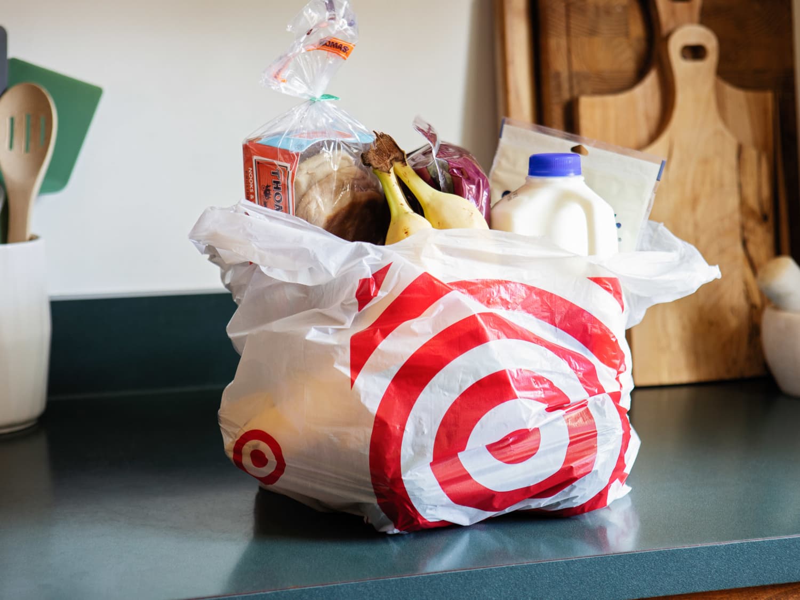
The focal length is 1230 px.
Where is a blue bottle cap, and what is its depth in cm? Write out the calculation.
Position in the image: (553, 165)
Opposite edges: (528, 166), (580, 164)
Size in pixels = √((580 − 528)² + (166 − 164)²) = 52 px
Actual size ≈ 3.8 cm
Depth = focal length × actual size ÷ size in pixels = 1230 × 3.8 ÷ 52 = 89.9 cm
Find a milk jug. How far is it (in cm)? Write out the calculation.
Position in the image: (558, 208)
Opposite edges: (518, 189), (616, 235)
Size in pixels = √((616 − 518)² + (235 − 189)²) = 108 px
Actual size ≈ 7.9 cm
Depth = focal length × actual size ÷ size in pixels = 1230 × 7.9 ÷ 108 = 90.0 cm
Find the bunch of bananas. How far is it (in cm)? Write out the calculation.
Position in the image: (420, 189)
Opposite edges: (362, 153), (487, 227)
Size in pixels = √((487 − 362)² + (227 − 153)²) = 145 px
Actual size ≈ 10.6 cm
Depth = focal length × actual size ÷ size in pixels = 1230 × 10.6 ÷ 145 = 89.9 cm
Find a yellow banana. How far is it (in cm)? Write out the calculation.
Position in the image: (441, 203)
Opposite edges: (393, 169), (488, 228)
Size in pixels = √((488 − 393)² + (228 − 169)²) = 112 px
Actual size ≈ 8.2 cm
Depth = focal length × actual size ÷ size in pixels = 1230 × 8.2 ÷ 112 = 90.1 cm
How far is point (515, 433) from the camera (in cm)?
84.4
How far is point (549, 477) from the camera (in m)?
0.857
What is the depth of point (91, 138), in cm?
123.9
